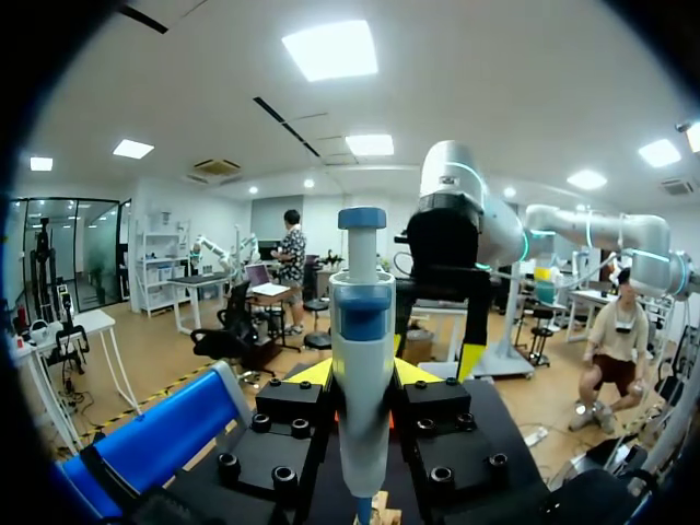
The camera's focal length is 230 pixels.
what depth is pixel <263, 144> at
Answer in centimeters. Digits only.
266
Along the viewing direction, how far away is pixel <362, 302>? Answer in centimeters. Digits only.
8
Pixel <330, 209> is how far from the camera? Answer in centimeters. Digits only.
549
How far into the scene is pixel <171, 229>, counting from the camera? Answer in centimeters. Digits only.
337
I need to know which is nearer the camera, pixel <322, 219> or pixel <363, 397>.
pixel <363, 397>
